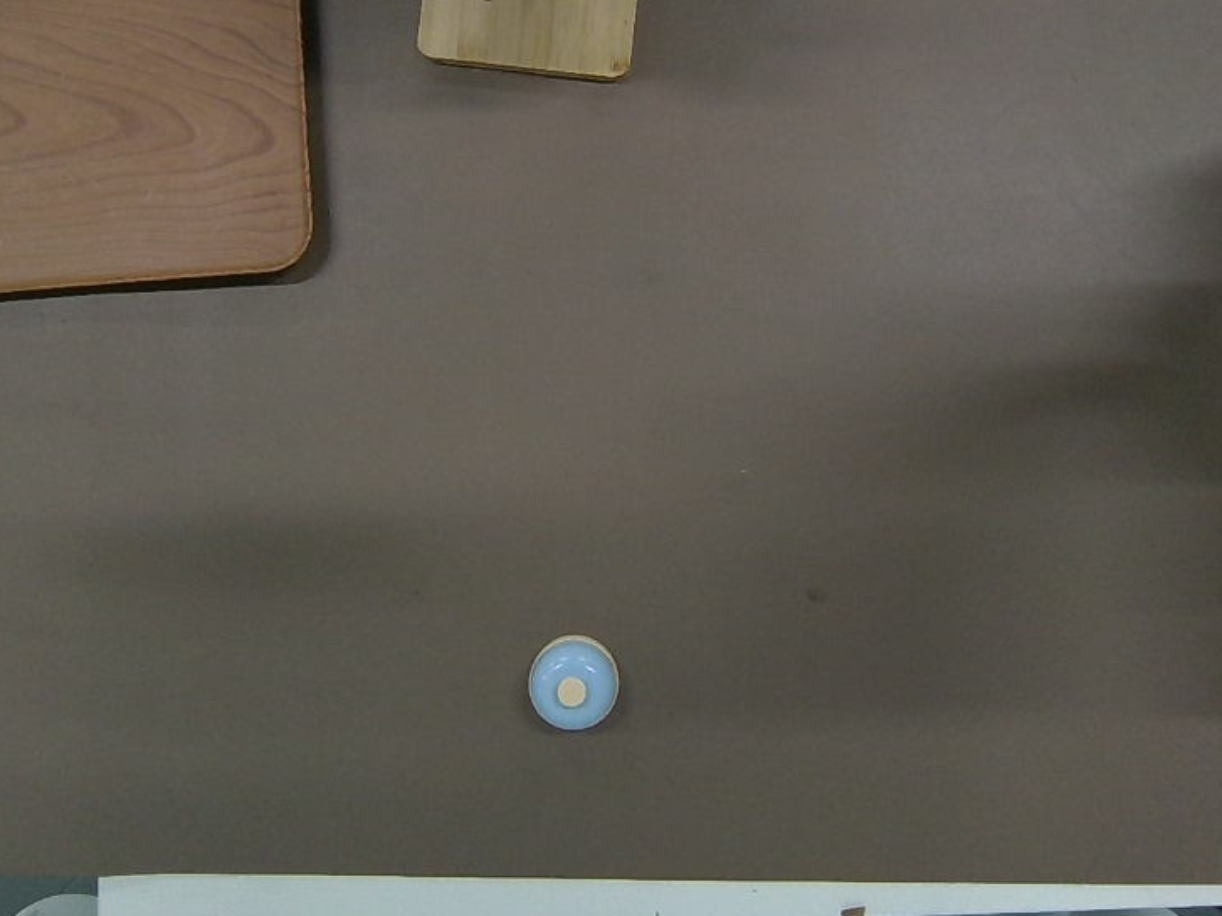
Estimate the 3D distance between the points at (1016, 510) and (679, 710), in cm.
28.5
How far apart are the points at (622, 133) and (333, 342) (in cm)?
26.7
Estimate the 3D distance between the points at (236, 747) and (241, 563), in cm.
12.8
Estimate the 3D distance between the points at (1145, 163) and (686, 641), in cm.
49.6
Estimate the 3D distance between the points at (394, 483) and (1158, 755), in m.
0.585
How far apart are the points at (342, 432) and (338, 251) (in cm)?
13.5
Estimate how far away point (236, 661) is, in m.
0.832
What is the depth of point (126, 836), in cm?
81.5
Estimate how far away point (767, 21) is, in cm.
87.8
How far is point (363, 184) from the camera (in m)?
0.862
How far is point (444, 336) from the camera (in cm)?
85.1
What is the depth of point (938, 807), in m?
0.820
